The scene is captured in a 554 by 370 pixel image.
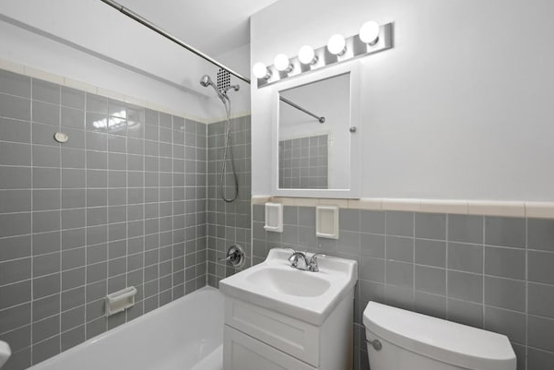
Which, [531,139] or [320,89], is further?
[320,89]

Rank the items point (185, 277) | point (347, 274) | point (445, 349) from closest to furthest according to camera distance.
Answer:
point (445, 349) < point (347, 274) < point (185, 277)

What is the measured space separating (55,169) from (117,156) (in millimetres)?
329

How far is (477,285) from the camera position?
985 mm

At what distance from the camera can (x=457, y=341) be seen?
2.81ft

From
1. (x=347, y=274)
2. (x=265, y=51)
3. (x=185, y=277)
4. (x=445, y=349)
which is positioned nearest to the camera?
(x=445, y=349)

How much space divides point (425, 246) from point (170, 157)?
5.89 feet

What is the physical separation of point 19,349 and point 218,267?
1.22 meters

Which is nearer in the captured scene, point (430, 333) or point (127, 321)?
point (430, 333)

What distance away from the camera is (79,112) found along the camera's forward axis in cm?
133

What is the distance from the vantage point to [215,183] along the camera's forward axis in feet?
6.86

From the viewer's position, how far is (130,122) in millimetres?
1576

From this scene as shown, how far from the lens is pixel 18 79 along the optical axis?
1.12 m

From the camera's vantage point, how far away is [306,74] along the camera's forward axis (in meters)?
1.38

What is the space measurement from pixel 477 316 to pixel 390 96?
103 cm

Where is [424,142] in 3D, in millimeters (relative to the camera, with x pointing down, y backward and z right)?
(-196, -1072, 676)

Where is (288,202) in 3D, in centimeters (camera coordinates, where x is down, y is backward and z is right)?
(11, -147, 7)

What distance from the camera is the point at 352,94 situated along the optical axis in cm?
122

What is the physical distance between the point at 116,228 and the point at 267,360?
1.26 meters

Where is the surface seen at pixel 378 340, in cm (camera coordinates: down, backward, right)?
(64, -97, 41)

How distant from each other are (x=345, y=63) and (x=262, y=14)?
2.49 feet

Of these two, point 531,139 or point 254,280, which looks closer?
point 531,139

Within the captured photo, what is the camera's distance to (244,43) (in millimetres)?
1920
